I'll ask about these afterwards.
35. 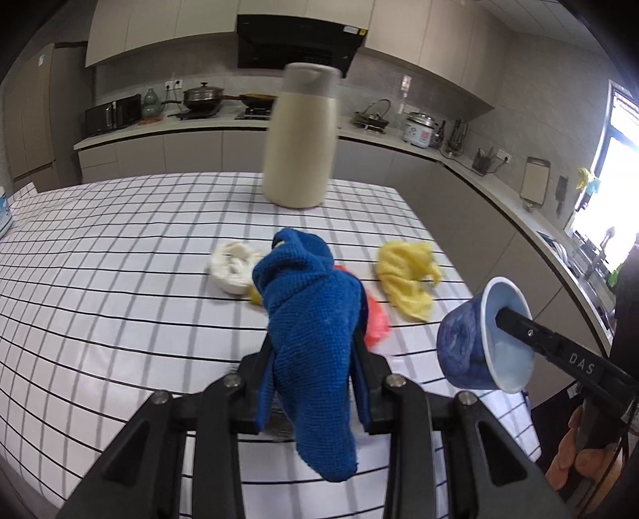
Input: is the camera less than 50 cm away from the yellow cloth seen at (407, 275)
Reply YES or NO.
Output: YES
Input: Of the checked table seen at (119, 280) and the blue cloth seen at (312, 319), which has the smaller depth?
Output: the blue cloth
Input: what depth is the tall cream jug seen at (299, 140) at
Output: 35.0 cm
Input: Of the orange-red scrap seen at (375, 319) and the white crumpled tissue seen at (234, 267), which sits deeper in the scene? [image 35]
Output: the white crumpled tissue
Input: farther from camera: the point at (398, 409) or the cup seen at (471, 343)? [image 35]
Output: the cup seen at (471, 343)
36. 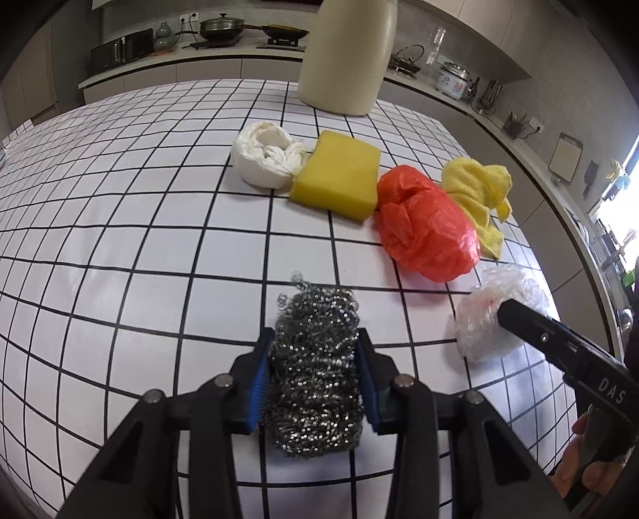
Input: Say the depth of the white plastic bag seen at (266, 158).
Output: 16.7 cm
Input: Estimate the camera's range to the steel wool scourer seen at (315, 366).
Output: 9.6 cm
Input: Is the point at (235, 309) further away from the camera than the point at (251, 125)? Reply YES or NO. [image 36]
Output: NO
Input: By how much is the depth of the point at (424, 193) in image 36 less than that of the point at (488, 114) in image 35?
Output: 131.0 cm
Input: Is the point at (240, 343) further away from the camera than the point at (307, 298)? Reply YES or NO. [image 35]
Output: YES
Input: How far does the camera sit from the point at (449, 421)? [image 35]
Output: 6.0 cm
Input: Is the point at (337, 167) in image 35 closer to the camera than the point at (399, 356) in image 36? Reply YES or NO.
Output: NO
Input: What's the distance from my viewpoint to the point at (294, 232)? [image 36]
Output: 16.8 cm
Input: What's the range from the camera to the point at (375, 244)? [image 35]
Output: 39.3 cm
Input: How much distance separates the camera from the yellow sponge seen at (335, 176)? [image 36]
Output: 17.7 cm
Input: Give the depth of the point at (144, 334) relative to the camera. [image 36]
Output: 11.1 cm
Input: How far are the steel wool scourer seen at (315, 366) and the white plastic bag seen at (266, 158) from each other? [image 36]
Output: 14.7 cm
